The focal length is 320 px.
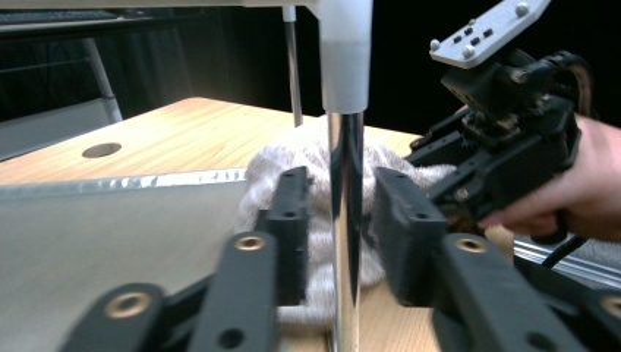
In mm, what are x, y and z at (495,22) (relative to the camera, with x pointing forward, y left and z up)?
(164, -96, 80)

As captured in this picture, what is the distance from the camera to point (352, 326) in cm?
9.9

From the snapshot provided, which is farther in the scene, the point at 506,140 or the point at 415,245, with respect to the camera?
the point at 506,140

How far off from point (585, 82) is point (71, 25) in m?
1.386

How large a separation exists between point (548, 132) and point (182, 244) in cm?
27.7

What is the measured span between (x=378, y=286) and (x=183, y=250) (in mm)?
166

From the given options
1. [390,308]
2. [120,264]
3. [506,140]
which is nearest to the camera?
[506,140]

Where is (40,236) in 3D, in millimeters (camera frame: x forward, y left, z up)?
(293, 251, -56)

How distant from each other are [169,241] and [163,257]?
2.0 centimetres

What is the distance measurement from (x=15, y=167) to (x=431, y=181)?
50.7 centimetres

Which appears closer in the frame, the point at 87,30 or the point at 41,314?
the point at 41,314

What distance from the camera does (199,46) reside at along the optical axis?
1326 mm

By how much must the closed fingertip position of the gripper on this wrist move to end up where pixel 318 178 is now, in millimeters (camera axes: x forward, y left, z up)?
(82, 5, 7)

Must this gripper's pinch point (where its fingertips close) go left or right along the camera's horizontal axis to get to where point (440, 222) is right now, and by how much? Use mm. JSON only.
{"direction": "right", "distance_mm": 21}

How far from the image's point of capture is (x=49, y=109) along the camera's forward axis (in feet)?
4.950

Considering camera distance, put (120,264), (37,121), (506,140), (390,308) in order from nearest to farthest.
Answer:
(506,140) → (390,308) → (120,264) → (37,121)

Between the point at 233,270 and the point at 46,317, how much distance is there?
9.63 inches

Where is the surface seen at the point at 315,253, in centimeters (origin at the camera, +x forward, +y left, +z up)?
(19.0, -0.3, -4.5)

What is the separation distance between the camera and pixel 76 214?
321mm

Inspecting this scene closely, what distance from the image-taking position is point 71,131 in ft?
4.808

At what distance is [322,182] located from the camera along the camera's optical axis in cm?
19.4

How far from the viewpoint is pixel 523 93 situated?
5.95 inches

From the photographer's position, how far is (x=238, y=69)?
1.423 meters

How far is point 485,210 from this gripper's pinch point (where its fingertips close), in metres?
0.106

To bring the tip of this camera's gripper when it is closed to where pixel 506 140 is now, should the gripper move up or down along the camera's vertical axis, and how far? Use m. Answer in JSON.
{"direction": "up", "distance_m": 0.028}

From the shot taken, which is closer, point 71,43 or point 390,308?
point 390,308

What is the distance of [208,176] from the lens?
0.382 meters
